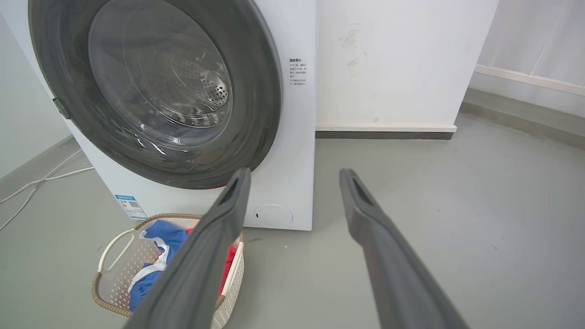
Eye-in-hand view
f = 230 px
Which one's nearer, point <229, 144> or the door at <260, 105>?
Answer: The door at <260, 105>.
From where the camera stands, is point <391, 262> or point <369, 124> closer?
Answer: Point <391, 262>.
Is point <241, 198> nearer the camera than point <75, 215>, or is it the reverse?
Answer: Point <241, 198>.
